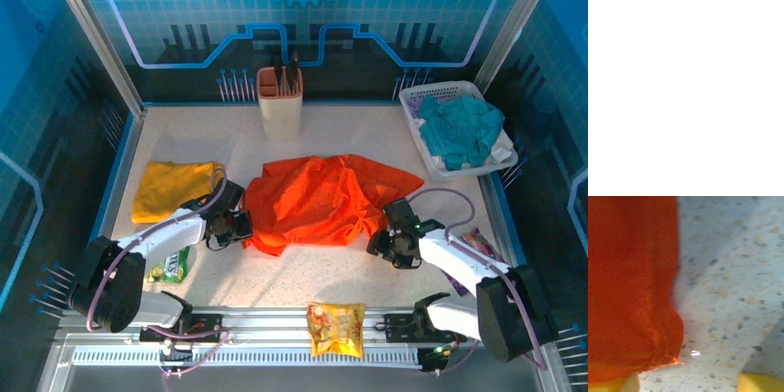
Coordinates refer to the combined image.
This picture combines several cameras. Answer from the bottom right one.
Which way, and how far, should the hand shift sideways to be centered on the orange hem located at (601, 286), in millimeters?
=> left 38
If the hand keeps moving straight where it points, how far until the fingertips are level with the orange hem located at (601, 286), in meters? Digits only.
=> 0.008
